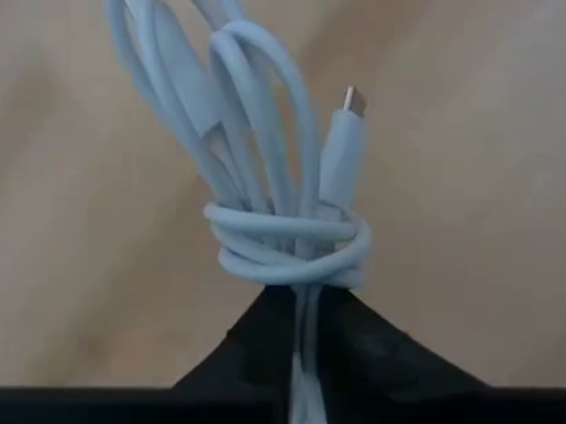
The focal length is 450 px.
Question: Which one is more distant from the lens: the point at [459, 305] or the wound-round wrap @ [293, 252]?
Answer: The point at [459, 305].

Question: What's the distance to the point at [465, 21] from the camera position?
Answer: 15.3 centimetres.

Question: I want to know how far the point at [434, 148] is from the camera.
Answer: 15.5 centimetres.

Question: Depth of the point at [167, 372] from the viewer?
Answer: 17.3 centimetres.

